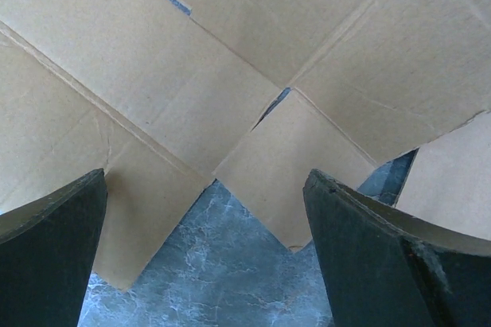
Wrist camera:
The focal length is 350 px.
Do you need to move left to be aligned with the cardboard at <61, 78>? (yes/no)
yes
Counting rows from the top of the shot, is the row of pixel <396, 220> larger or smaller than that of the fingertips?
larger
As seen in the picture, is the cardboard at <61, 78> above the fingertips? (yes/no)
yes
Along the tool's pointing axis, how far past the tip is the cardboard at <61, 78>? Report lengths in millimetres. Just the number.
47
